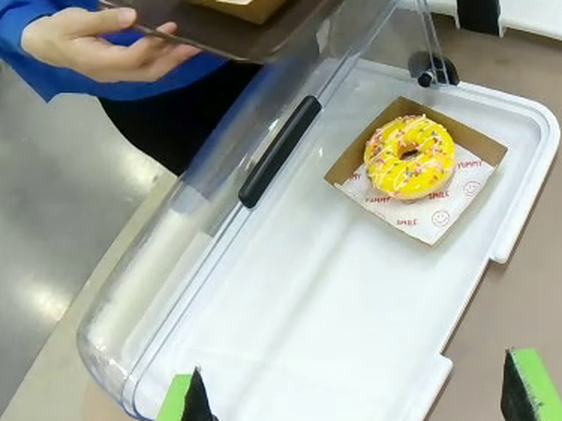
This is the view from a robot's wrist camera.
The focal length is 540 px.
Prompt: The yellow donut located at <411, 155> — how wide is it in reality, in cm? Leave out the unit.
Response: 9.0

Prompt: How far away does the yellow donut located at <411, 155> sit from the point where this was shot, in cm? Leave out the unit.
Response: 54.7

